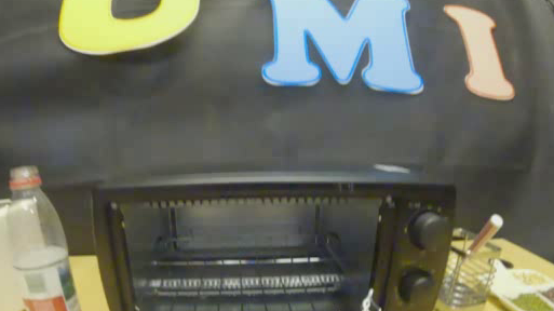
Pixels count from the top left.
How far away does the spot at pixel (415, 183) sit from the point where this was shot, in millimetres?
318 mm
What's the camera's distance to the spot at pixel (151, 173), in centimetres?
62.3 cm
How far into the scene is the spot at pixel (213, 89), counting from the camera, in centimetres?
64.7 cm
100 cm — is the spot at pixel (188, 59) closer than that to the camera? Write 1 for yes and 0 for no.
1
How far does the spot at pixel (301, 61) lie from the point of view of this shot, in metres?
0.681 m
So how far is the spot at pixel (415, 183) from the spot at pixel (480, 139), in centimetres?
56.1 cm
